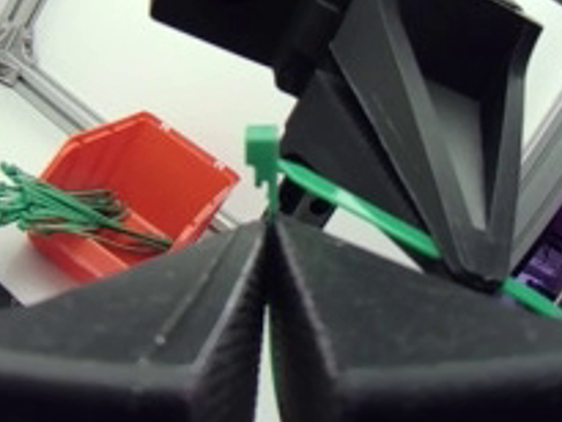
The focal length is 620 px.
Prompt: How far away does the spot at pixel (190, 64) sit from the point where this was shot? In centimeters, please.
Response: Its depth is about 82.4 cm.

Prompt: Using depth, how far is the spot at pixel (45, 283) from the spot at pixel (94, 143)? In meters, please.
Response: Looks like 0.150 m.

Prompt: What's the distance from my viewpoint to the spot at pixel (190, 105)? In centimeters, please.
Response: It's roughly 84.0 cm from the lens.

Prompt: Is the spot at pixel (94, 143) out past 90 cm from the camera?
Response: No

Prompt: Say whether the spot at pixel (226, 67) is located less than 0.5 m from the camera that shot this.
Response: No

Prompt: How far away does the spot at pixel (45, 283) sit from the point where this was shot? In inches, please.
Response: 22.1 in from the camera.

